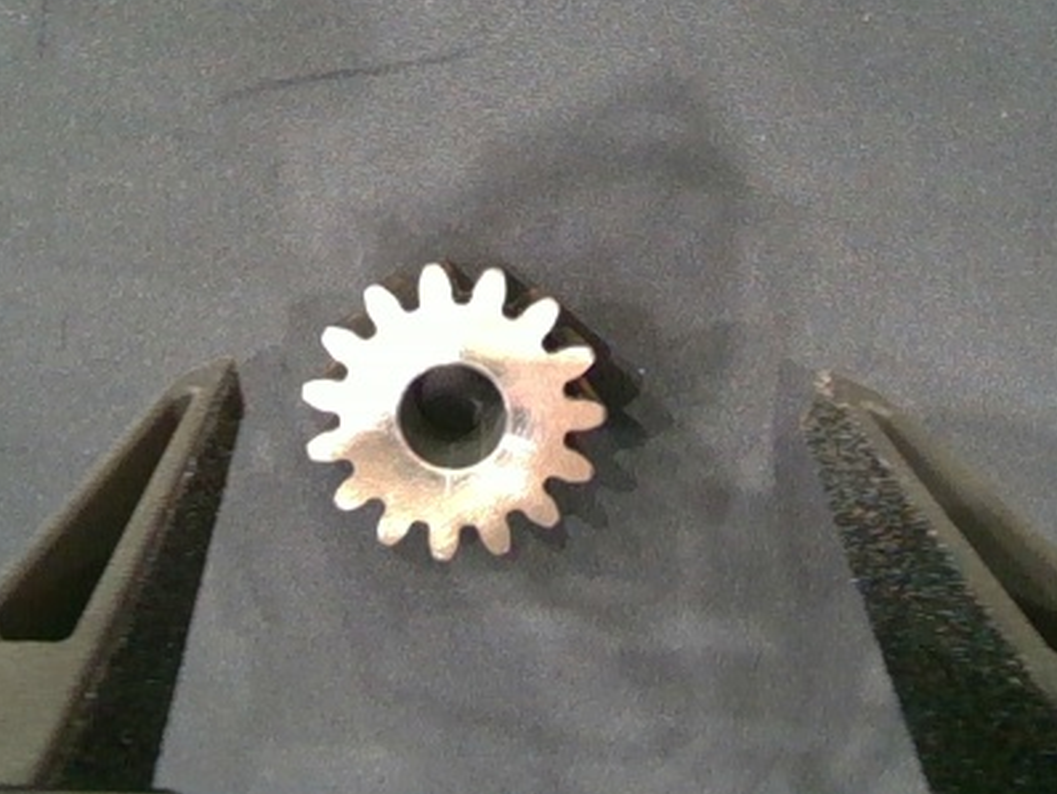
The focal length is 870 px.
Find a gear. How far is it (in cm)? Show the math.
Location: (455, 407)
Opposite edges: (441, 265), (465, 524)
Apparent span = sqrt((465 - 441)^2 + (524 - 265)^2) = 260 px
Physical span: about 3.6 cm
Depth = focal length * physical span / apparent span = 870 * 3.6 / 260 = 12.0 cm
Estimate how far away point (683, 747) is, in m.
0.158
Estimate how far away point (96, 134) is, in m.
0.136
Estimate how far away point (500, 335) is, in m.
0.117
